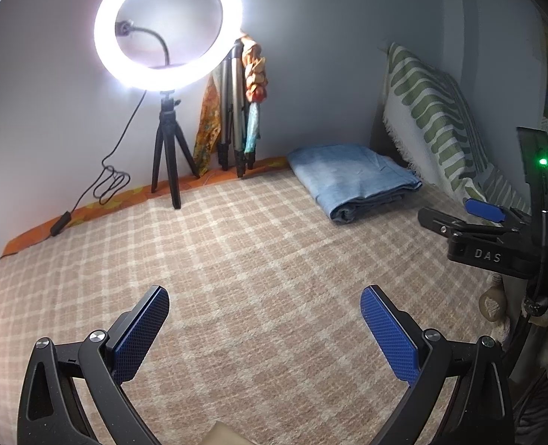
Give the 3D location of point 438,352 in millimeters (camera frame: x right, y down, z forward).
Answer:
(55, 43, 52)

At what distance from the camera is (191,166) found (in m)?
0.454

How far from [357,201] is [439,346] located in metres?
0.340

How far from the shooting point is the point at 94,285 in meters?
0.234

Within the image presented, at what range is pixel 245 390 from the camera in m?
0.163

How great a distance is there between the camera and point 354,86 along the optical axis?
56.1cm

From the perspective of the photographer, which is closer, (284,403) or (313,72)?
(284,403)

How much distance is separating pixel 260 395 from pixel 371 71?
2.615ft

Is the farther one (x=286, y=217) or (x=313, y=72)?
(x=313, y=72)

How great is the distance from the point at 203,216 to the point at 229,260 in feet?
0.360

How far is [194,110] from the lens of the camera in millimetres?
411

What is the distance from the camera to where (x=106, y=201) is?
39.4cm

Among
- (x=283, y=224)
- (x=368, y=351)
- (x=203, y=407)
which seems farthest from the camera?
(x=283, y=224)

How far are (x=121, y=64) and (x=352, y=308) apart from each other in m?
0.454

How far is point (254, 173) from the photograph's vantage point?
49.6cm

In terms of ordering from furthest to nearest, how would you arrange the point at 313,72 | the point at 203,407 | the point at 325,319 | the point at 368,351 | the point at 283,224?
the point at 313,72 > the point at 283,224 > the point at 325,319 > the point at 368,351 > the point at 203,407

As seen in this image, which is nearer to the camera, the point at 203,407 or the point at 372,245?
the point at 203,407

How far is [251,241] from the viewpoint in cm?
32.8

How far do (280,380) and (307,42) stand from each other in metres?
0.613

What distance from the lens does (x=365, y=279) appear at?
27.8cm

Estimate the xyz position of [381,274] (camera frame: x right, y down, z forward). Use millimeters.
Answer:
(145, 71, 284)

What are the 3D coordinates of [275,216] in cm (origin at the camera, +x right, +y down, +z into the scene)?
(0.3, -0.9, 37.7)

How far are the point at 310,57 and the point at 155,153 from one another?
1.357 feet
